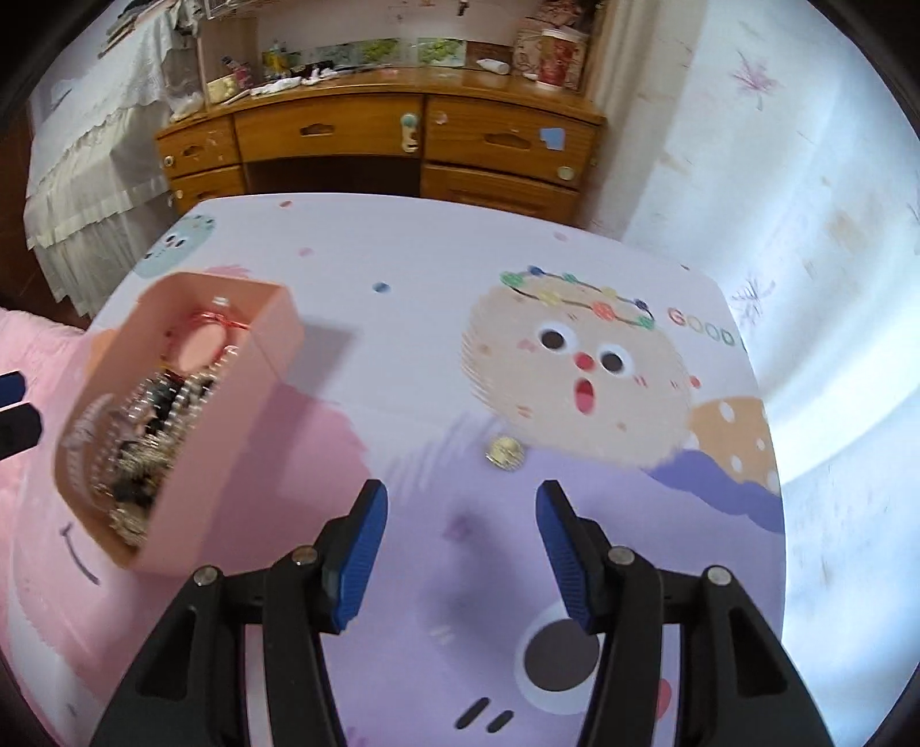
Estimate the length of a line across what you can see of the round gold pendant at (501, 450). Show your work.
Actual size ≈ 2.0 cm
Edge pixels: (490, 444), (523, 461)
Apparent size = √((523 − 490)² + (461 − 444)²) = 37 px
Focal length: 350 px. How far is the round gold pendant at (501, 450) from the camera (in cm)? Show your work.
Distance from the camera = focal length × actual size ÷ apparent size = 350 × 2.0 ÷ 37 = 18.9 cm
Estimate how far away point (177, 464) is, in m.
0.119
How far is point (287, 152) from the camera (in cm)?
60.5
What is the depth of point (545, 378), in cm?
21.6
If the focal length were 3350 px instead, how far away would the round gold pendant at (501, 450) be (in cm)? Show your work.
Distance from the camera = focal length × actual size ÷ apparent size = 3350 × 2.0 ÷ 37 = 181.1 cm
